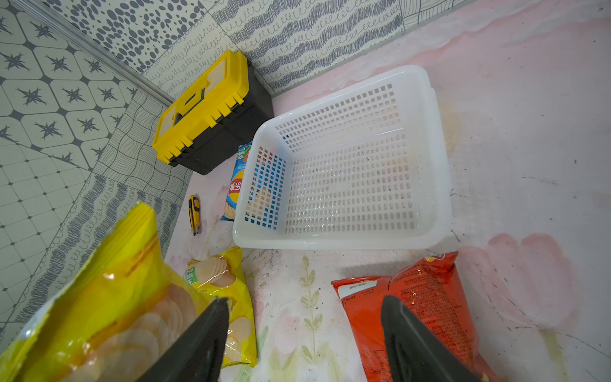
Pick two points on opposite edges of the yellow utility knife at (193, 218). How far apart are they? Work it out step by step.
Actual size: about 13.5 cm
Edges: (193, 195), (194, 235)
Apparent size = sqrt((194 - 193)^2 + (235 - 195)^2) = 40 px
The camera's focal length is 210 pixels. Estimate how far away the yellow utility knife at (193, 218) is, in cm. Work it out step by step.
Distance = focal length * actual size / apparent size = 210 * 13.5 / 40 = 70.9 cm
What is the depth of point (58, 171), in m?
0.566
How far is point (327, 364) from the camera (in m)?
0.330
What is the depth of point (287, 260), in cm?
44.2
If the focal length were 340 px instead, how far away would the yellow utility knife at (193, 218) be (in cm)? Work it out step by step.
Distance = focal length * actual size / apparent size = 340 * 13.5 / 40 = 114.8 cm
